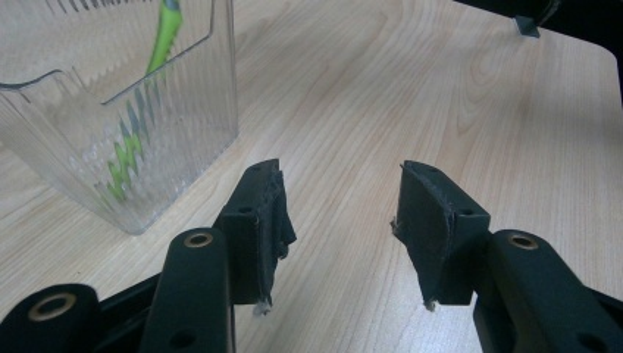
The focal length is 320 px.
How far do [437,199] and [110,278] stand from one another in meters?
0.167

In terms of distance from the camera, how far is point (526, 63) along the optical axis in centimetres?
32.7

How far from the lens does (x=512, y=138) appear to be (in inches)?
10.05

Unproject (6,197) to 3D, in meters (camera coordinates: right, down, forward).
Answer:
(-0.181, 0.012, 0.188)

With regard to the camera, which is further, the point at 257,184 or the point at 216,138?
the point at 216,138

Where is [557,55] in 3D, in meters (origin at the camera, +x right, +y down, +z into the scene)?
(0.267, -0.132, 0.344)

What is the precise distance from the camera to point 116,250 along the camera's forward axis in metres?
0.174

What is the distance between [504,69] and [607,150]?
0.115 meters

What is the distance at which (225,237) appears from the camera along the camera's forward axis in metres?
0.074

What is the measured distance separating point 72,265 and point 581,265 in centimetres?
29.1

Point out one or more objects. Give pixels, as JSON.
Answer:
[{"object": "clear ribbed container", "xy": [132, 138]}]

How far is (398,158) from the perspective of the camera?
0.232 m

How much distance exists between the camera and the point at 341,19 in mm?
349

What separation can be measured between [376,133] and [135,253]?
180mm

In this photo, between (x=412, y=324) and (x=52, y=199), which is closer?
(x=412, y=324)

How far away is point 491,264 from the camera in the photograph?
0.069 metres

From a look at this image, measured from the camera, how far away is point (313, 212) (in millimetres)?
199

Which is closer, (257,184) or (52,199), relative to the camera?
(257,184)
